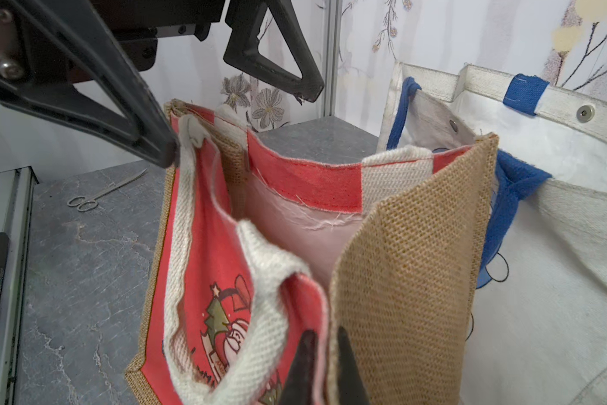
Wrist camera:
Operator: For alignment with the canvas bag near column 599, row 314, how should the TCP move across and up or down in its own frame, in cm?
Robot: In the tool frame, pointing the fingers straight at the canvas bag near column 599, row 314 calls for a shift of 15.6 cm right and 4.7 cm down.
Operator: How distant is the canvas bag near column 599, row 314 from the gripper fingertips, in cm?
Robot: Measured from the fingertips, the canvas bag near column 599, row 314 is 17.2 cm away.
